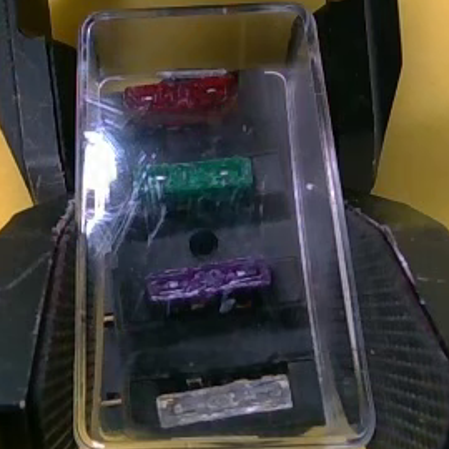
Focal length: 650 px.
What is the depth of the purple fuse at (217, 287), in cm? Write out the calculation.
True size ~ 1.8 cm
Edge pixels: (148, 298), (270, 279)
Size in the image = sqrt((270 - 148)**2 + (298 - 279)**2) = 123 px
Depth = focal length * true size / size in the image = 650 * 1.8 / 123 = 9.5 cm
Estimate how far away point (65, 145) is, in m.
0.128
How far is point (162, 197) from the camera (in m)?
0.103
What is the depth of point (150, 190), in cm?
10.4
